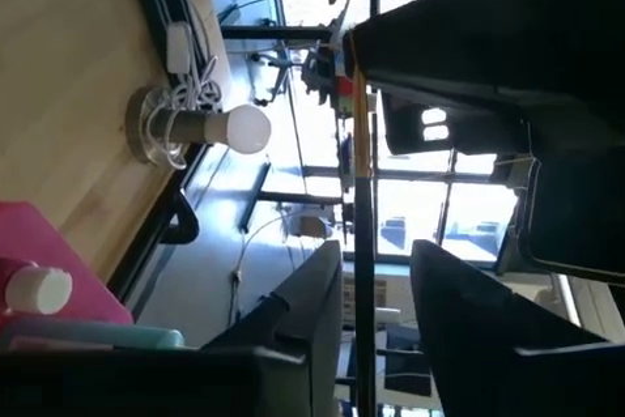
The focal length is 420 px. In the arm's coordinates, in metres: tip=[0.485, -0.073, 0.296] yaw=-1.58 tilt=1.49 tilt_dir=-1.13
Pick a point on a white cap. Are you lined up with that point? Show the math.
White cap: at (39, 286)
Where the gripper would land, going straight down: (368, 252)
Gap right in the image: about 0.119 m (measured parallel to the ground, though from here the point appears left of the landing spot)
Gap up in the image: about -0.032 m
Image right, in the arm's axes = (cos(yaw), sin(yaw)) = (cos(-1.58), sin(-1.58)) = (-0.009, -1.000)
Image up, in the arm's axes = (-sin(yaw), cos(yaw)) = (1.000, -0.009)
Move = gap right * image right + gap up * image up = 0.119 * (-0.009, -1.000) + (-0.032) * (1.000, -0.009) = (-0.033, -0.119) m
Target = tip + move = (0.485, -0.073) + (-0.033, -0.119) = (0.452, -0.192) m
Distance to move = sqrt((-0.033)^2 + (-0.119)^2) = 0.123 m
Lined up (within 0.02 m)? 0.123 >= 0.02, so no
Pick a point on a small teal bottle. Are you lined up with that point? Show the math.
Small teal bottle: at (30, 332)
Where the gripper would land, going straight down: (368, 252)
Gap right in the image: about 0.194 m (measured parallel to the ground, though from here the point appears left of the landing spot)
Gap up in the image: about -0.079 m
Image right, in the arm's axes = (cos(yaw), sin(yaw)) = (cos(-1.58), sin(-1.58)) = (-0.009, -1.000)
Image up, in the arm's axes = (-sin(yaw), cos(yaw)) = (1.000, -0.009)
Move = gap right * image right + gap up * image up = 0.194 * (-0.009, -1.000) + (-0.079) * (1.000, -0.009) = (-0.081, -0.193) m
Target = tip + move = (0.485, -0.073) + (-0.081, -0.193) = (0.404, -0.266) m
Distance to move = sqrt((-0.081)^2 + (-0.193)^2) = 0.209 m
Lined up (within 0.02 m)? 0.209 >= 0.02, so no
